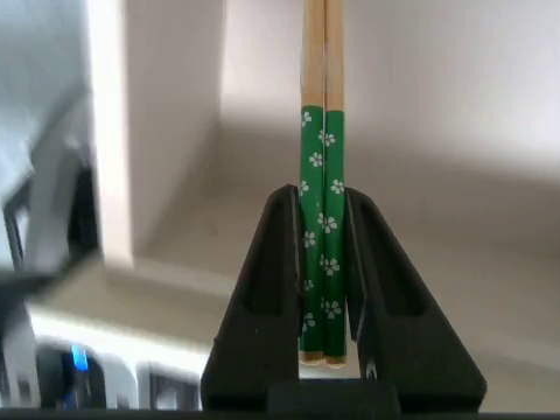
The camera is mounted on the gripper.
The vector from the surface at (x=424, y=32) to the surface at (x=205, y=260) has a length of two hundred twenty-one millimetres.
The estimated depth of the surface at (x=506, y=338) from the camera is two hundred twenty-five millimetres.
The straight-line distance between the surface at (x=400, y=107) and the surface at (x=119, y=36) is two hundred two millimetres.
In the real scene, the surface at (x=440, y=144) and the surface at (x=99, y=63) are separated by two hundred forty-six millimetres, point to point.
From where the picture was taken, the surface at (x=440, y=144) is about three hundred two millimetres away.
